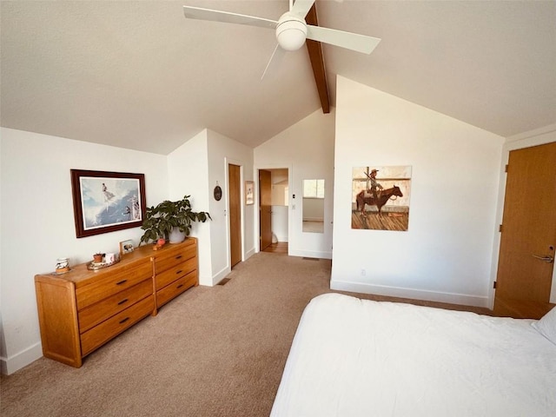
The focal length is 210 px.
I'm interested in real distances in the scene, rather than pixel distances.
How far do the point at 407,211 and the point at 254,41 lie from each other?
2721 millimetres

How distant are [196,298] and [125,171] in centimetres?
193

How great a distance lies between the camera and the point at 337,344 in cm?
120

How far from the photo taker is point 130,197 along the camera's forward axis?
2.79 metres

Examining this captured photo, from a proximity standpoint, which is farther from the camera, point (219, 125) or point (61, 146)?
point (219, 125)

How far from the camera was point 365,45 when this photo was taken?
4.29 ft

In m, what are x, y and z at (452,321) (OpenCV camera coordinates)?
(1.15, 0.75, 1.42)

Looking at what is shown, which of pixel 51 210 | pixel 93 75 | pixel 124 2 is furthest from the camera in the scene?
pixel 51 210

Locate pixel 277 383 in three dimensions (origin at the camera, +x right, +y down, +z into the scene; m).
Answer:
(0.00, 1.37, 1.68)

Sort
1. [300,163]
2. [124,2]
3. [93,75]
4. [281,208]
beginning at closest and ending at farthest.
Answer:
[124,2] < [93,75] < [300,163] < [281,208]

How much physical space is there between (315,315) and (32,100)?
266 cm

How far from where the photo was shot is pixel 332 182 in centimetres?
465

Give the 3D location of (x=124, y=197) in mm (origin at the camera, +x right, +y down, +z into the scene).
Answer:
(-1938, -137, 2709)

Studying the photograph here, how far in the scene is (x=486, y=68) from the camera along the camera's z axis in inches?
67.5

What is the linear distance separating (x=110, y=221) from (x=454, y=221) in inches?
169

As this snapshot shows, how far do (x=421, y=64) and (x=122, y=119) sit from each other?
3029 millimetres

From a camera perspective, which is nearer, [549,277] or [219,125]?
[549,277]

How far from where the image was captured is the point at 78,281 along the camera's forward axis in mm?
1800

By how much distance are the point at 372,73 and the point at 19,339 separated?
4392mm

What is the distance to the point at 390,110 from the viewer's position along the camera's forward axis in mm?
2877

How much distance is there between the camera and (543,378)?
0.99 meters

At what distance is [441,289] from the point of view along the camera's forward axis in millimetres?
2875

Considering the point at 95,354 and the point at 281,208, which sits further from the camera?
the point at 281,208
